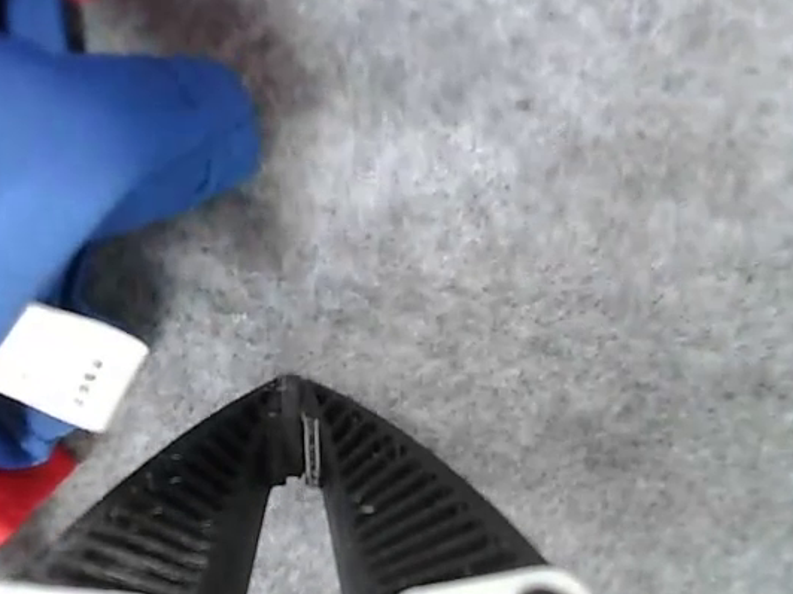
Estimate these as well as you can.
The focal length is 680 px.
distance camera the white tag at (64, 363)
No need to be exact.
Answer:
8 cm
